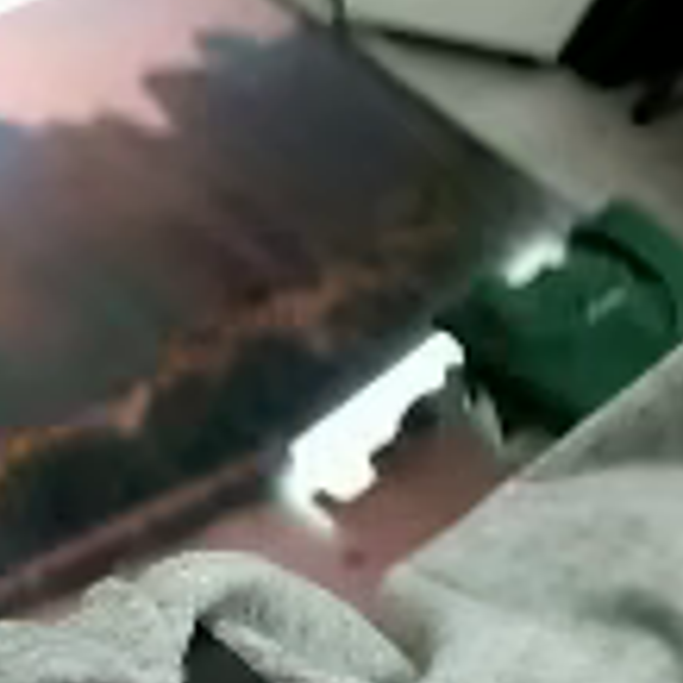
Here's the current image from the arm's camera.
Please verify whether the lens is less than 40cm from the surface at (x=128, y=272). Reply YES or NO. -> NO.
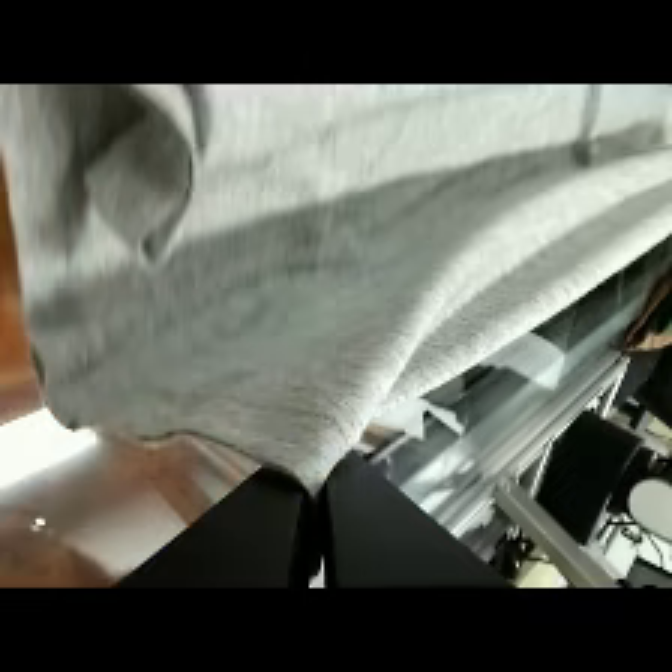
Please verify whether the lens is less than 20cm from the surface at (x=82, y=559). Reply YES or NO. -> NO.
